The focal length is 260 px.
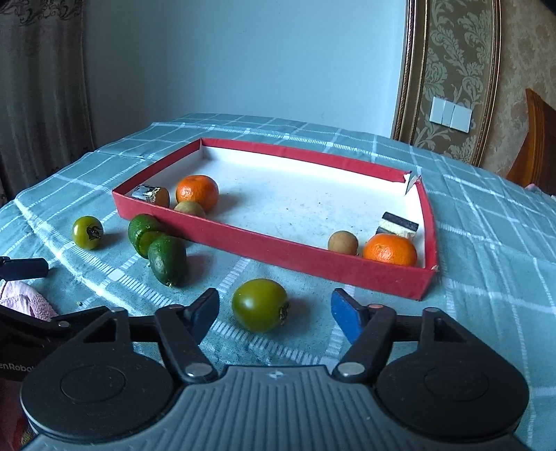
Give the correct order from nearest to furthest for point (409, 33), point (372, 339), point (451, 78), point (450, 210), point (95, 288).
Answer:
point (372, 339), point (95, 288), point (450, 210), point (409, 33), point (451, 78)

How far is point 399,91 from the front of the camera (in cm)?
66.5

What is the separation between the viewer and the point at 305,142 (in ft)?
1.608

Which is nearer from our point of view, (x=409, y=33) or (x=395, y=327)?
(x=395, y=327)

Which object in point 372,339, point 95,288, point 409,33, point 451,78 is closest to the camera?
point 372,339

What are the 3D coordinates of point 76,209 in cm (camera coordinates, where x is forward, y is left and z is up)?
(26.7, 26.1, 2.9)

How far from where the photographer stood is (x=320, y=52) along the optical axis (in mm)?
693

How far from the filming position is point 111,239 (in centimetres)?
22.5

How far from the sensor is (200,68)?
758 millimetres

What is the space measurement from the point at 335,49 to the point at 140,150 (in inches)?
26.62

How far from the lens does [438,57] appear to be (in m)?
0.568

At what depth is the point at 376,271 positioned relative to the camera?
176mm

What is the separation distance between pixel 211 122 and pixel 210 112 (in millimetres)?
284

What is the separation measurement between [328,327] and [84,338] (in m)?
0.145

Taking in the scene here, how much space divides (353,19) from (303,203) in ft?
2.486

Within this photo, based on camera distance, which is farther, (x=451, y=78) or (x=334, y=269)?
(x=451, y=78)

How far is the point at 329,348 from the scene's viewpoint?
152 mm

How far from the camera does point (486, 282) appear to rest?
19.6 cm

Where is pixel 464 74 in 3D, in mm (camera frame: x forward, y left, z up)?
(577, -638, 531)

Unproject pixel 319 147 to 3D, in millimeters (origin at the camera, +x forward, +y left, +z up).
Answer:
(470, -82, 159)

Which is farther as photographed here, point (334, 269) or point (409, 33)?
point (409, 33)

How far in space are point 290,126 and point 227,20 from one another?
0.504 m

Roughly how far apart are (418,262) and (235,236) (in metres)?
0.161
